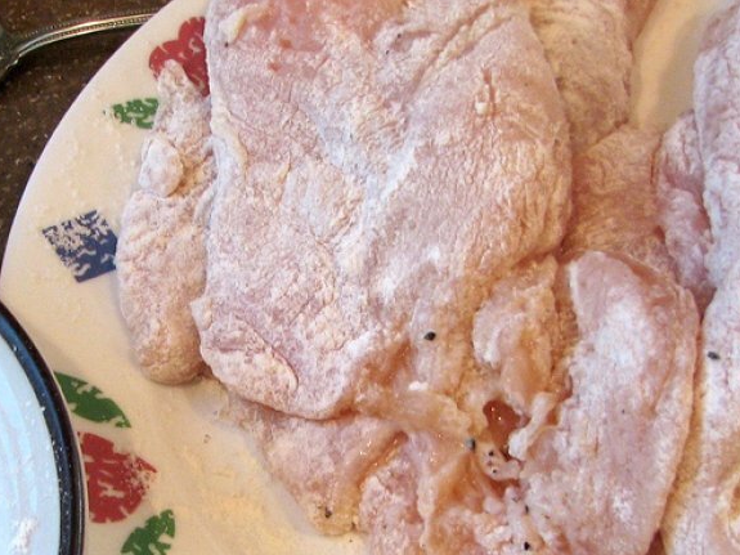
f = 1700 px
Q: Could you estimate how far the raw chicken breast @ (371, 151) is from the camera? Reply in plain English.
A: Looking through the camera, the raw chicken breast @ (371, 151) is about 0.38 m away.
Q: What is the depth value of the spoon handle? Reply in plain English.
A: Along the camera's viewing axis, the spoon handle is 0.49 m out.
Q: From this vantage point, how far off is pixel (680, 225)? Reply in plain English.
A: Seen from the camera, pixel (680, 225) lies at a depth of 0.38 m.
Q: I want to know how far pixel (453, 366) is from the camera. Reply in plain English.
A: Looking through the camera, pixel (453, 366) is about 0.37 m away.
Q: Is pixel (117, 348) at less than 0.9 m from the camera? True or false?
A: True
